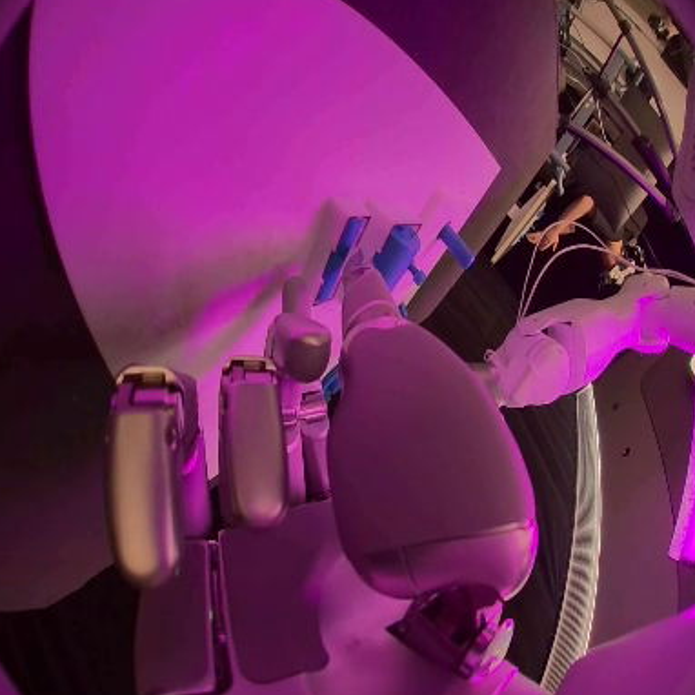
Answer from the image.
The estimated depth of the spot at pixel (492, 330) from the camera is 160 centimetres.
Taking depth into account, the spot at pixel (492, 330) and the spot at pixel (355, 197) are 181 centimetres apart.
Out of the spot at pixel (417, 111) and the spot at pixel (135, 353), the one further from the camera is the spot at pixel (417, 111).
